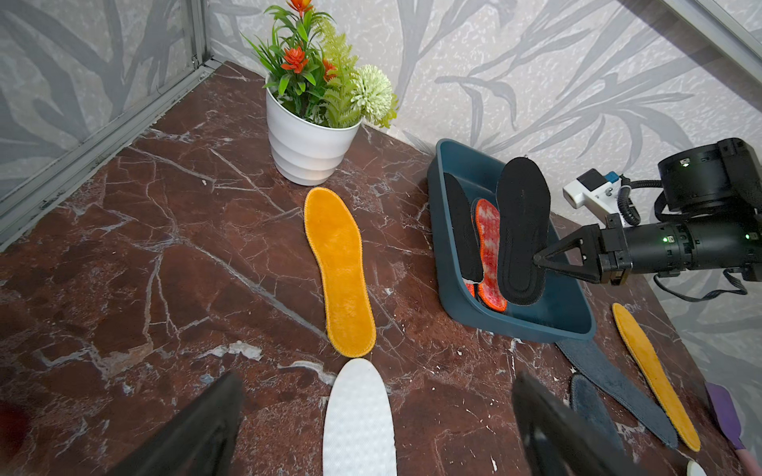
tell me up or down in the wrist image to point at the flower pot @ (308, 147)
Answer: up
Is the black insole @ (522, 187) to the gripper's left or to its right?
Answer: right
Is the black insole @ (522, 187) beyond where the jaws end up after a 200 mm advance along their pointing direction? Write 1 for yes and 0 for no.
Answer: 1
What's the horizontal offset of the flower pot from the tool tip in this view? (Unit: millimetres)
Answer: left: 91
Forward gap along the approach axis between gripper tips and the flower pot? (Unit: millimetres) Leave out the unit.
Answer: 290
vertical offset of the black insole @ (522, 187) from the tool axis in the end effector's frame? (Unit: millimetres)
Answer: down: 35
